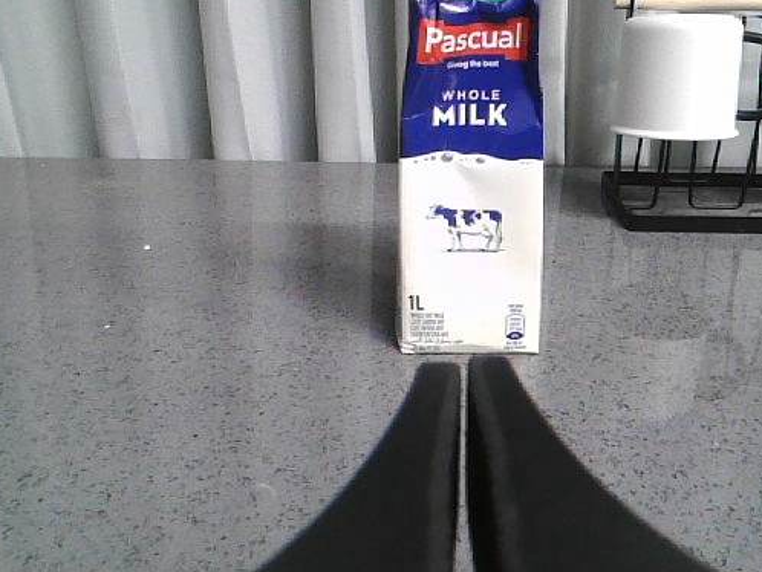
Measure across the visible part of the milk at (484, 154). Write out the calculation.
Real span ≈ 7.0 cm
Edges: (400, 153), (542, 155)
Apparent span = sqrt((542 - 400)^2 + (155 - 153)^2) = 142 px
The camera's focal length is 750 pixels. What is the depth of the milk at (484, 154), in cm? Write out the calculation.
Depth = focal length * real span / apparent span = 750 * 7.0 / 142 = 37.0 cm
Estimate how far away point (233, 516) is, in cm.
28.5
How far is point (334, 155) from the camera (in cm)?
77.9
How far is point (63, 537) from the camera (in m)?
0.275
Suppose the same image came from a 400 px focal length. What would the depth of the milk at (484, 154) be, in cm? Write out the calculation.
Depth = focal length * real span / apparent span = 400 * 7.0 / 142 = 19.7 cm
